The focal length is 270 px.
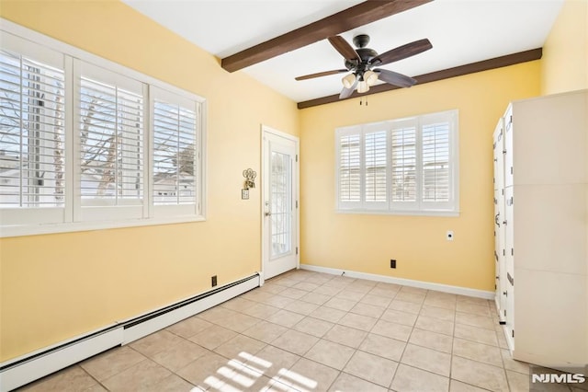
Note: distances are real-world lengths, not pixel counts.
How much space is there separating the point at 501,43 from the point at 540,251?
7.63 feet

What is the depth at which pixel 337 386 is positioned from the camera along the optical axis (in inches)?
71.6

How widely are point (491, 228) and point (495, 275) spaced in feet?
1.84

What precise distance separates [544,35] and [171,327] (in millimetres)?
4780

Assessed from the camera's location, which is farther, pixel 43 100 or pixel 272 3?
pixel 272 3

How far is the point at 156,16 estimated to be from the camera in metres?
2.52

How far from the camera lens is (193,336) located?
2.46m

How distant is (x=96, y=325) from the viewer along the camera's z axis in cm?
219

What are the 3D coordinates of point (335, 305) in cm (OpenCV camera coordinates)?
(49, 128, 319)

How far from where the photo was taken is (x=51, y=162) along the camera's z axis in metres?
1.96

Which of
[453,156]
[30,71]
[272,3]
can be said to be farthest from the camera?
[453,156]

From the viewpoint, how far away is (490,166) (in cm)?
332

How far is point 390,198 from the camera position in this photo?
3.96 m

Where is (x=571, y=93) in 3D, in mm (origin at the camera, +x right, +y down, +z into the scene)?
(1948, -720, 1903)

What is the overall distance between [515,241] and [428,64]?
2.41m

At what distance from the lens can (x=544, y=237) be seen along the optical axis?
196cm

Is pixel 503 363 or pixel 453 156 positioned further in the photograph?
pixel 453 156

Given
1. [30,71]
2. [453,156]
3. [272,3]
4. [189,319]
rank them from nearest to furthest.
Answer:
[30,71] → [272,3] → [189,319] → [453,156]

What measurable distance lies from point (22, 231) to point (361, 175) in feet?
12.4

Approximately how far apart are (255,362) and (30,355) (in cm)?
152

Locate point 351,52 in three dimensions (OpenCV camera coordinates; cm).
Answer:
(53, -133, 251)

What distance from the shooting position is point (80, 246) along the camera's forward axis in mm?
2096

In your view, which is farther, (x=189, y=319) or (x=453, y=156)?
(x=453, y=156)
